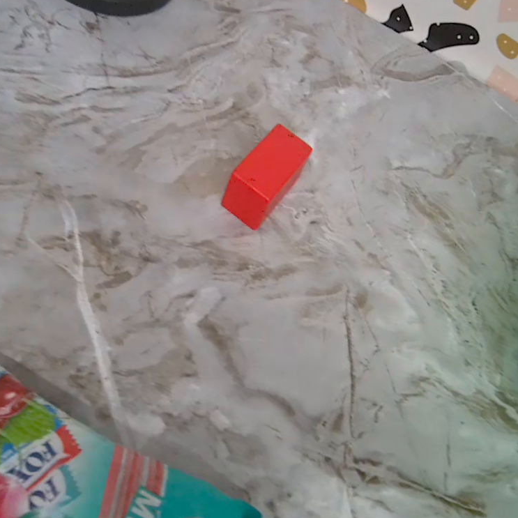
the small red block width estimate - 1.2 in
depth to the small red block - 10.9 in
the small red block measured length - 2.4 in
